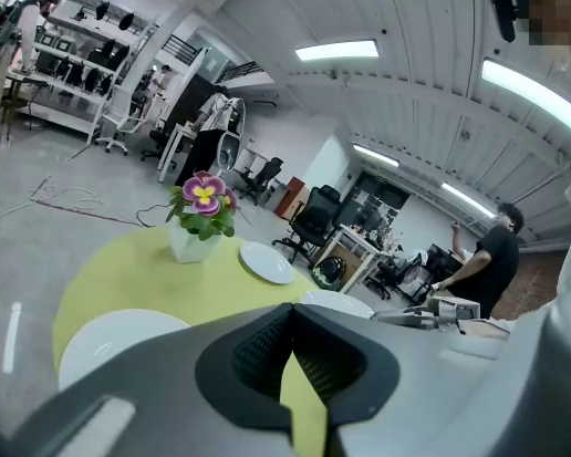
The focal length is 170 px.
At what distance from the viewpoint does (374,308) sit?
2.212 meters

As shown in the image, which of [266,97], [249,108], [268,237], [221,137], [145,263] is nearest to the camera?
[145,263]

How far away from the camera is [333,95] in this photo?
2782mm

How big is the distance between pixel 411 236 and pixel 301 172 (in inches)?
131.91

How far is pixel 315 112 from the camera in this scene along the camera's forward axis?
3.867 m

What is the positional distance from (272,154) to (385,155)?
284.8 centimetres

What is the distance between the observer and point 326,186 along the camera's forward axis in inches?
92.67

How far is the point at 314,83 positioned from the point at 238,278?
354.5 centimetres

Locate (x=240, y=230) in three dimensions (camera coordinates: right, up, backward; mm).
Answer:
(-572, -29, -2101)

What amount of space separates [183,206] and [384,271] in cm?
361.7

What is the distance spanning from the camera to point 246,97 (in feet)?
16.050

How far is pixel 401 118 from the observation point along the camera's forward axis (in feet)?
7.281

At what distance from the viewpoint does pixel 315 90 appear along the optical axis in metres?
2.902

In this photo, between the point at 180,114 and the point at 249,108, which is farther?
the point at 249,108

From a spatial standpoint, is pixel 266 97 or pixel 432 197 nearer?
pixel 432 197

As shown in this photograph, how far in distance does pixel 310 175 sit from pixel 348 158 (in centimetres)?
147.1

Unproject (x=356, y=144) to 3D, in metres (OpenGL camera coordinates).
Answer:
(1.669, 1.979, -3.492)

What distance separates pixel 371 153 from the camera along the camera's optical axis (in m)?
3.304

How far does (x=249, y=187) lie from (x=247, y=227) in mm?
1501

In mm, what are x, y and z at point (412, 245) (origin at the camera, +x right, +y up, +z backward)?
(3353, -456, -3791)

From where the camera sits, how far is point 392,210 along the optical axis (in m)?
4.189

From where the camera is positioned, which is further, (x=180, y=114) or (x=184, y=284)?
(x=180, y=114)

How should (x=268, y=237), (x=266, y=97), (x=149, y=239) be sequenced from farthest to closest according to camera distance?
(x=266, y=97) → (x=268, y=237) → (x=149, y=239)
